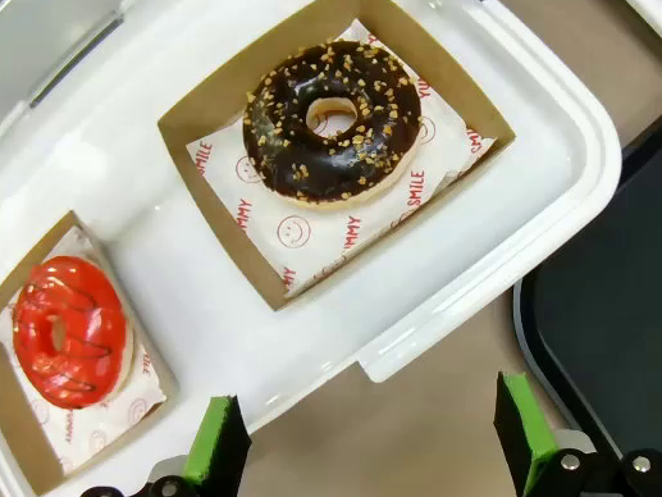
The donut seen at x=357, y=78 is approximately 9 cm in width.
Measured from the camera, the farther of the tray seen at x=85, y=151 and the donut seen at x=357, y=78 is the tray.
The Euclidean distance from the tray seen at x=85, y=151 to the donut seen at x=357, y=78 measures 20 cm.
